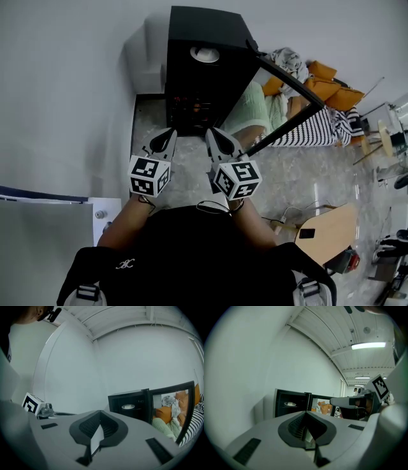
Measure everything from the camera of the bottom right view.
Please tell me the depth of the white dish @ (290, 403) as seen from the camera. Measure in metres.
around 0.549 metres
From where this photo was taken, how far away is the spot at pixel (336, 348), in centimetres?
around 145.0 centimetres
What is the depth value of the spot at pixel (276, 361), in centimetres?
around 73.2 centimetres
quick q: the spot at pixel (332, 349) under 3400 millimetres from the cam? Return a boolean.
true
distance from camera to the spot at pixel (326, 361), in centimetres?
around 178.1 centimetres
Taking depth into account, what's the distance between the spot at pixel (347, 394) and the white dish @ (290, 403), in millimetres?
around 6364 millimetres
